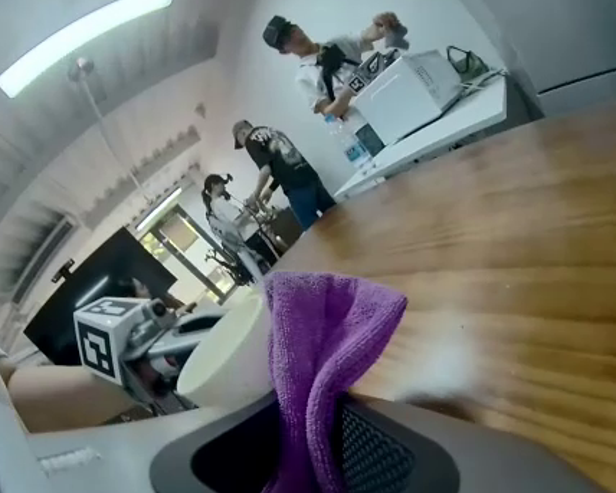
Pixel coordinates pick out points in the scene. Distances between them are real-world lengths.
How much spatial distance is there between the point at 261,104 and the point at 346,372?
3012 millimetres

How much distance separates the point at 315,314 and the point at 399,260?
7.05 inches

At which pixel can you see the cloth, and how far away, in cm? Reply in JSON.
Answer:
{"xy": [321, 345], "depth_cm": 9.3}

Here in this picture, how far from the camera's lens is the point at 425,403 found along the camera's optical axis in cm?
9.8

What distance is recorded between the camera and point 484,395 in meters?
0.08

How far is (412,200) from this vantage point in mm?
360

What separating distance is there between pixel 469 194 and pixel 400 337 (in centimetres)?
21.7

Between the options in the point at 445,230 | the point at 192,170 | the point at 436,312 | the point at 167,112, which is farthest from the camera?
the point at 192,170

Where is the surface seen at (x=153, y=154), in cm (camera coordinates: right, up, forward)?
(-264.6, 169.2, 329.4)

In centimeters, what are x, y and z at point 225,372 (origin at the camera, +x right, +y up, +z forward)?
(-4.1, -6.0, 9.0)

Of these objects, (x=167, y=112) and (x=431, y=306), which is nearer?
(x=431, y=306)

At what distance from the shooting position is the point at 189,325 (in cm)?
22.3

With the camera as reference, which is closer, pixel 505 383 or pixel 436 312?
pixel 505 383

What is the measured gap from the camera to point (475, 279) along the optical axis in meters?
0.15

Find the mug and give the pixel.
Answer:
[220,345]

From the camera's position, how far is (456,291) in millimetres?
152

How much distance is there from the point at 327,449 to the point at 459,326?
0.12m

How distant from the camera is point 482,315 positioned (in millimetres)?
118

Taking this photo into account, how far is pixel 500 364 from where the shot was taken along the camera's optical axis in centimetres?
8.6
